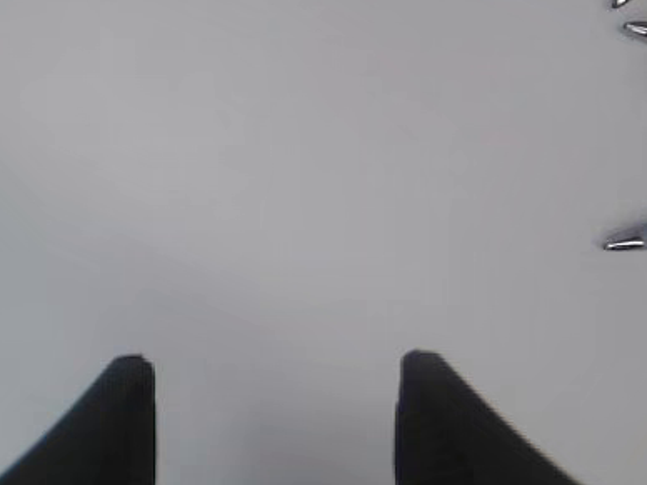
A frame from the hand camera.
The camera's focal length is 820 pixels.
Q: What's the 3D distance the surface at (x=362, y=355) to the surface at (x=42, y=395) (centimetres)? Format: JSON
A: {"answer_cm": 14.8}
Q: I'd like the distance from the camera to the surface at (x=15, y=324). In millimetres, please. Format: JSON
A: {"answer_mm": 367}
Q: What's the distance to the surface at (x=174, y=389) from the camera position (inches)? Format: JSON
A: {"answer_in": 14.9}
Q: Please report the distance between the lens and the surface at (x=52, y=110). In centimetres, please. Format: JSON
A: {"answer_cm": 36.5}
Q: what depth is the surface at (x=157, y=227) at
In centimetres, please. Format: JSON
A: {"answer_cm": 37.4}
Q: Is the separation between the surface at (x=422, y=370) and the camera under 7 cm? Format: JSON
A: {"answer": false}
